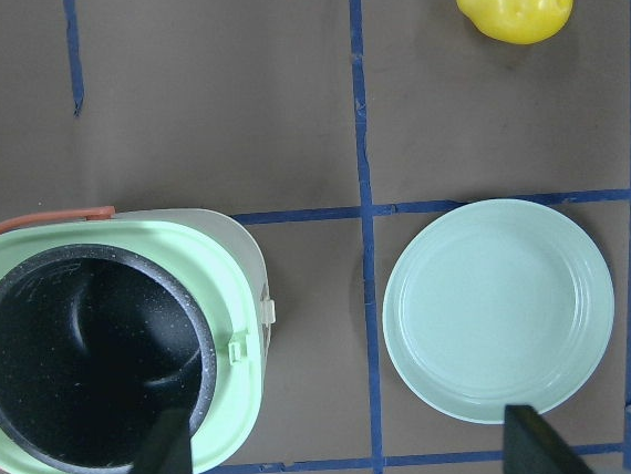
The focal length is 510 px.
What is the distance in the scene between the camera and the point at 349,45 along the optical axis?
0.44 meters

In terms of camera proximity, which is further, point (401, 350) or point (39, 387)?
point (401, 350)

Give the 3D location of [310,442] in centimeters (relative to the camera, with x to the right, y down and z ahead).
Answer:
(-0.5, 19.4, 48.6)

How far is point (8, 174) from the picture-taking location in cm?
45.0

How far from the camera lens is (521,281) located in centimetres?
46.0

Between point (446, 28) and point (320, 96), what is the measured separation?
12.2 centimetres

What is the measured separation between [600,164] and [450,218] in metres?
0.14

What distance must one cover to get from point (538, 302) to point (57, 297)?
1.298ft

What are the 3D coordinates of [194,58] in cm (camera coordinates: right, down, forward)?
(-10.5, -15.5, 43.9)

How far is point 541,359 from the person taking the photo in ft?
1.54

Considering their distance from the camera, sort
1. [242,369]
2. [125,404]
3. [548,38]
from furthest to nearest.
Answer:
[548,38]
[125,404]
[242,369]

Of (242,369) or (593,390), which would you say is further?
(593,390)

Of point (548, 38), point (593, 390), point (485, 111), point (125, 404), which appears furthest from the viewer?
point (593, 390)

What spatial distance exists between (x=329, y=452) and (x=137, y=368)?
0.656ft

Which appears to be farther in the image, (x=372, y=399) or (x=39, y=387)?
(x=372, y=399)

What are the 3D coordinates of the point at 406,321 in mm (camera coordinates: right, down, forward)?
(81, 75, 457)

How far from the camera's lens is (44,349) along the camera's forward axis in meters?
0.34

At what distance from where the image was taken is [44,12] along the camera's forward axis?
0.43 m

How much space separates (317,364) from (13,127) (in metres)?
0.34

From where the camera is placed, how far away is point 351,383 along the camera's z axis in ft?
1.57

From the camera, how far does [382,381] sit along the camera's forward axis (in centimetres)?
47.9

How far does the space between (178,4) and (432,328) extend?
359 millimetres

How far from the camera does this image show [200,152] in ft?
1.47
